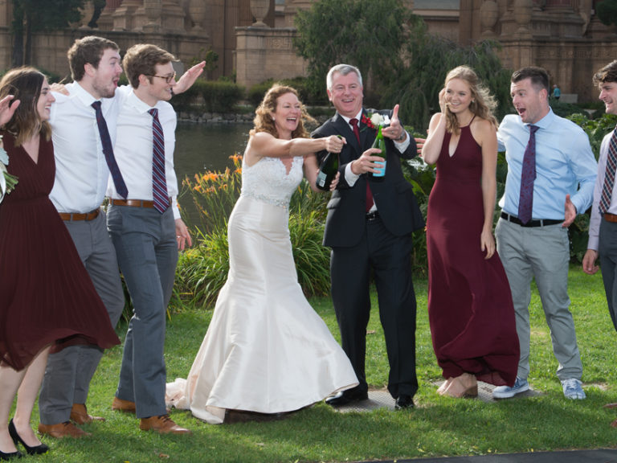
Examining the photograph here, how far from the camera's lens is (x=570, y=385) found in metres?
6.73

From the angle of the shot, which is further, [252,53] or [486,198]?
[252,53]

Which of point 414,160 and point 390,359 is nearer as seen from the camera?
point 390,359

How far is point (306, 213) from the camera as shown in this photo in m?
11.5

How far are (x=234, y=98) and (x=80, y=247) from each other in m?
44.0

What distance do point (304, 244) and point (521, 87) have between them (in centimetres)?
475

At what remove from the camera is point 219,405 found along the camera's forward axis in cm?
595

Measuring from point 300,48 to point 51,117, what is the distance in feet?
140

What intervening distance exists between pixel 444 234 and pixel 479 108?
0.85 metres

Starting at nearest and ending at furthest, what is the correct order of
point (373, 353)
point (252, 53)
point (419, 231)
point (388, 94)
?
point (373, 353) < point (419, 231) < point (388, 94) < point (252, 53)

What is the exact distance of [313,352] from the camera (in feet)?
20.1

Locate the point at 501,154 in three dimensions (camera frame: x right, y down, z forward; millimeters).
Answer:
(2362, -938, 12094)

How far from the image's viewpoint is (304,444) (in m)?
5.66

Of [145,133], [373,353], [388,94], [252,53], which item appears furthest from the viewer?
[252,53]

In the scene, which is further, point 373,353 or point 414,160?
point 414,160

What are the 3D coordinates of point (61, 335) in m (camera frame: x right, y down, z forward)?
(-1.30, 0.55, 5.19)

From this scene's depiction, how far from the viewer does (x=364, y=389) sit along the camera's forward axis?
6651mm

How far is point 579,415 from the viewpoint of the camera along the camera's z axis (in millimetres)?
6253

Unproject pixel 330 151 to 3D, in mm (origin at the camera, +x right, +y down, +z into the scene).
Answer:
(134, -486, 6009)

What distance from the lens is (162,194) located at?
5924mm

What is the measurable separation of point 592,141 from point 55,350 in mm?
8747

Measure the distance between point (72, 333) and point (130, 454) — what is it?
76cm

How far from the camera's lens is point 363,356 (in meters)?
6.64
